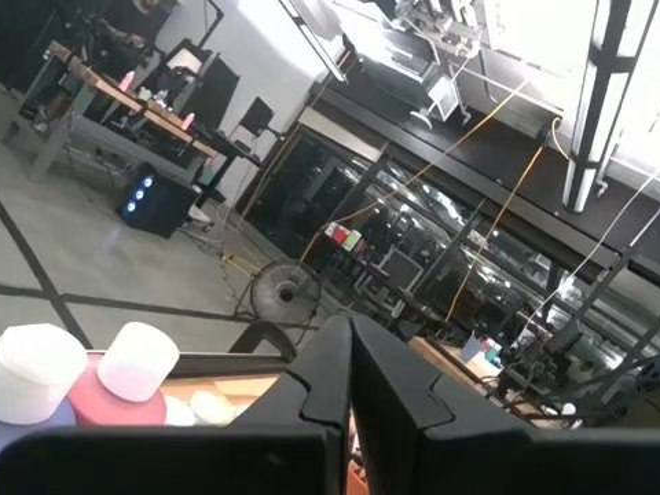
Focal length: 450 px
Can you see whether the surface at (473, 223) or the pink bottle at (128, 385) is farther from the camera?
surface at (473, 223)
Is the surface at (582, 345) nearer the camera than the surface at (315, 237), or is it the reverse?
surface at (582, 345)
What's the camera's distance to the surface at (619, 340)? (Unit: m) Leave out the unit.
3.52
